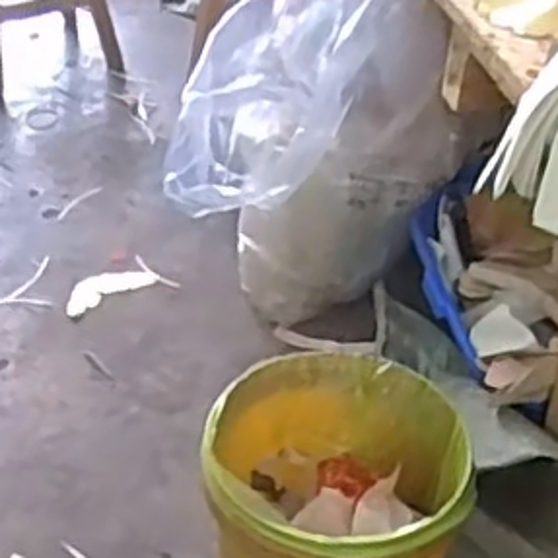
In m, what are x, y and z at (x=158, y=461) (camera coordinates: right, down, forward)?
(-0.163, 0.247, 1.445)

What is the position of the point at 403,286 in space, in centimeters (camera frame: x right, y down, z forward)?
(18.9, 1.2, 165.8)

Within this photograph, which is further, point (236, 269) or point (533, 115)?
point (236, 269)

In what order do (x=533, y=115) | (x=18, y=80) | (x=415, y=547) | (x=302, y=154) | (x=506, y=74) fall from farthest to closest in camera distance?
(x=18, y=80)
(x=302, y=154)
(x=415, y=547)
(x=506, y=74)
(x=533, y=115)

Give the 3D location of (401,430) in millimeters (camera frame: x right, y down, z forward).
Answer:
(133, 166, 1182)

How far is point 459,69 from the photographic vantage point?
94.3 cm

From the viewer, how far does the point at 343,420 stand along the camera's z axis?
119.8 centimetres

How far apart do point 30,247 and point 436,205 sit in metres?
0.693

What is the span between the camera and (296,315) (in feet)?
5.521

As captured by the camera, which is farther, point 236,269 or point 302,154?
point 236,269

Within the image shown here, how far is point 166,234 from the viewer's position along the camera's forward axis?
188.7cm

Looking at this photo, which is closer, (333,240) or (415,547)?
(415,547)

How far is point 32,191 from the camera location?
77.85 inches

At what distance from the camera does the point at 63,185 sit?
1996 millimetres

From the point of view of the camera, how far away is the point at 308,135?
1.504 metres

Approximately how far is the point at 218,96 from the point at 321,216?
0.767 feet

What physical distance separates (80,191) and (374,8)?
74.9 centimetres

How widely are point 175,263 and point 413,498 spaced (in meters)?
0.758

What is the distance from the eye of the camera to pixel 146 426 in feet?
4.923

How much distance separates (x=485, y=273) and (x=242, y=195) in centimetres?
36.2

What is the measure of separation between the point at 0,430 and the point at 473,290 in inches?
27.14

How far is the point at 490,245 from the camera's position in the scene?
1693 millimetres

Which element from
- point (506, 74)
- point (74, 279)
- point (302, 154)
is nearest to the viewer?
point (506, 74)
